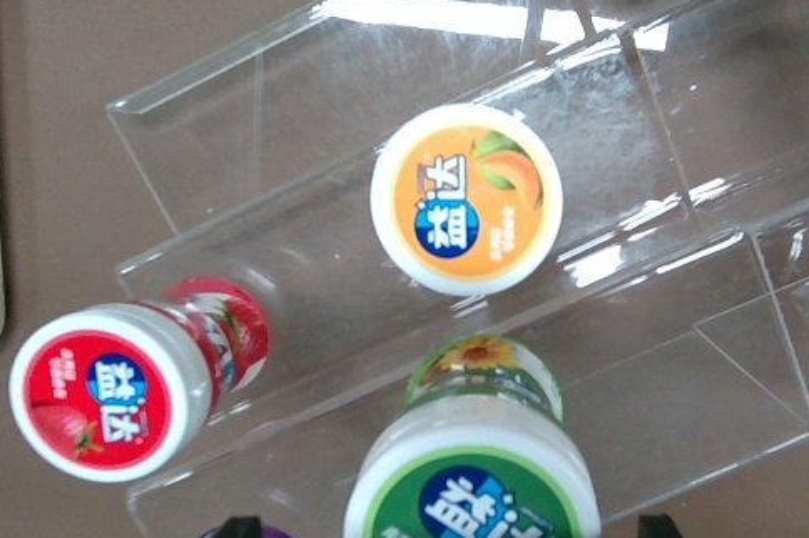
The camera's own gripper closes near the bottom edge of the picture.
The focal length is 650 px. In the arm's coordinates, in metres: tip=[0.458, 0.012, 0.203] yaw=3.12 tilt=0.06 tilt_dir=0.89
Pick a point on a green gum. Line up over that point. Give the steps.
Green gum: at (472, 525)
Where the gripper would land: (456, 522)
Error right in the picture ≈ 0.006 m
Error up in the picture ≈ 0.010 m
Picture right, in the arm's axes = (cos(yaw), sin(yaw)) = (cos(3.12), sin(3.12)) = (-1.000, 0.022)
Picture up, in the arm's axes = (-sin(yaw), cos(yaw)) = (-0.022, -1.000)
Move = error right × picture right + error up × picture up = 0.006 × (-1.000, 0.022) + 0.010 × (-0.022, -1.000) = (-0.006, -0.010) m
Target = tip + move = (0.458, 0.012) + (-0.006, -0.010) = (0.452, 0.002) m
Distance to move = √((-0.006)² + (-0.010)²) = 0.012 m
Lined up already (within 0.02 m)? 0.012 < 0.02, so yes
